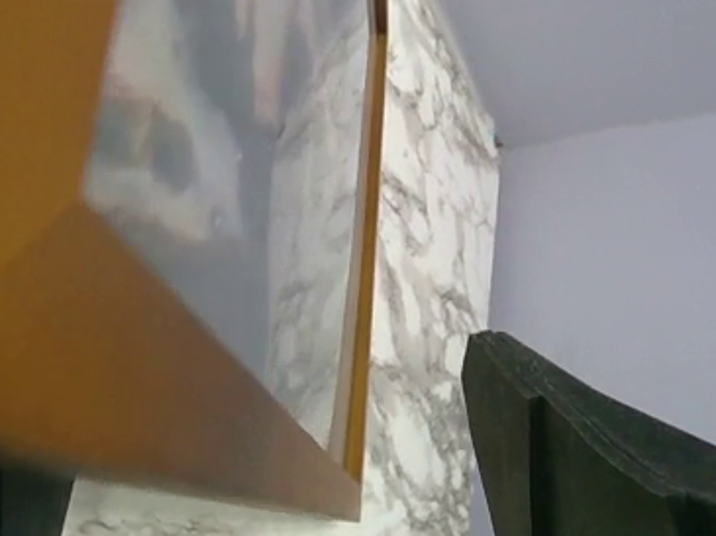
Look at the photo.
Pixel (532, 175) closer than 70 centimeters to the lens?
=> nope
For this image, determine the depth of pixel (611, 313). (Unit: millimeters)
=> 740 millimeters
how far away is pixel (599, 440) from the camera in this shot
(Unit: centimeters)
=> 9.3 centimeters
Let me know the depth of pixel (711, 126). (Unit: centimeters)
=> 79.5 centimeters
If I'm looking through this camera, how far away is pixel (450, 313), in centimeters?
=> 66.6 centimeters
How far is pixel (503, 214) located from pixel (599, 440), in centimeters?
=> 77.3 centimeters
